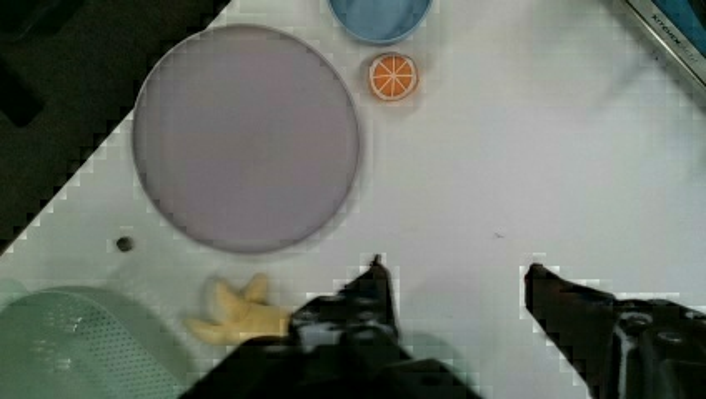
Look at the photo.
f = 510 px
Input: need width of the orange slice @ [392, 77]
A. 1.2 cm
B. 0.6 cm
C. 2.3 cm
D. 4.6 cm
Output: D
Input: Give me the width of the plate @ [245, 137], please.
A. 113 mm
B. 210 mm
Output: B
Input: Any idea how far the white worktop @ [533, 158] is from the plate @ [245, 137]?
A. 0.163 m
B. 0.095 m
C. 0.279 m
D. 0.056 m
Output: C
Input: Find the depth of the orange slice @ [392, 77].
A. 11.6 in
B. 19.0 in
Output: B
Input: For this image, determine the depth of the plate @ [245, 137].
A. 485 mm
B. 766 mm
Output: A
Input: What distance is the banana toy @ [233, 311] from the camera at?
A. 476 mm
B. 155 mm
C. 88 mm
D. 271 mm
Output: A
